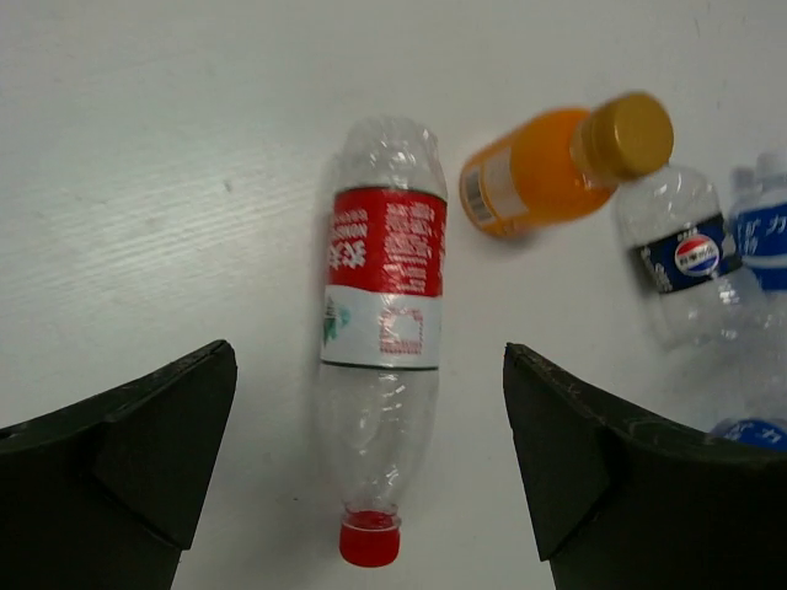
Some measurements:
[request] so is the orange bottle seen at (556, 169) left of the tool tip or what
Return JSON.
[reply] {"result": false}
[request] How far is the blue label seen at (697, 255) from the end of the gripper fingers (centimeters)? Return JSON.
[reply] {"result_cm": 28.5}
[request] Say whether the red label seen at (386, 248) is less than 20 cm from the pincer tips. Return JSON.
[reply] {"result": true}
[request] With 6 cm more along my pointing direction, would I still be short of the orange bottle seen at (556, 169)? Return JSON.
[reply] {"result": true}
